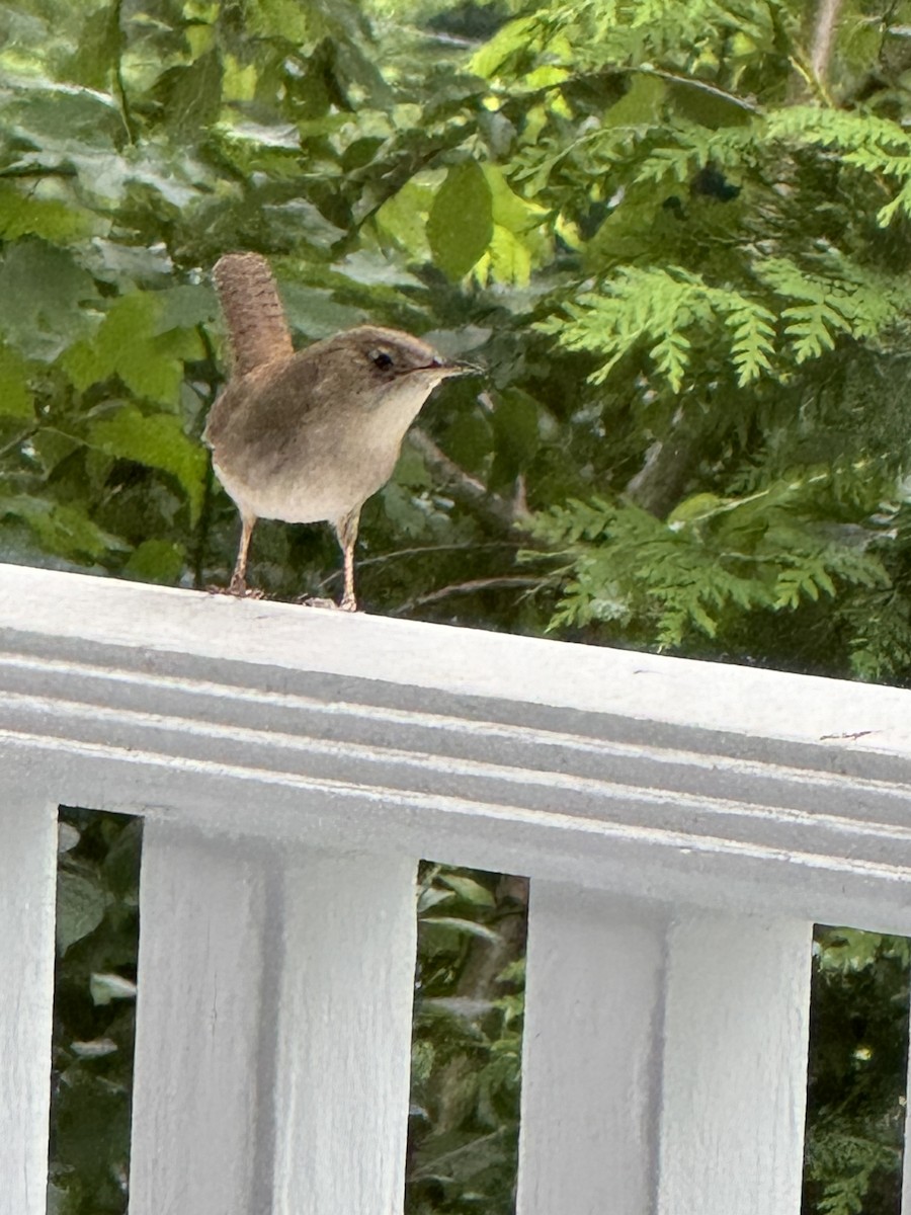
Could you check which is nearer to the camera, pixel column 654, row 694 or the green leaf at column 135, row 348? pixel column 654, row 694
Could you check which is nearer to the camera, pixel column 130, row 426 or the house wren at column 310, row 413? house wren at column 310, row 413
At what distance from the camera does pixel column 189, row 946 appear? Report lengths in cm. 78.2
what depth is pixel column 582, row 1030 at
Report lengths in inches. 29.5
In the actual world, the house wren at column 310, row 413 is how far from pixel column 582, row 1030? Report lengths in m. 0.248
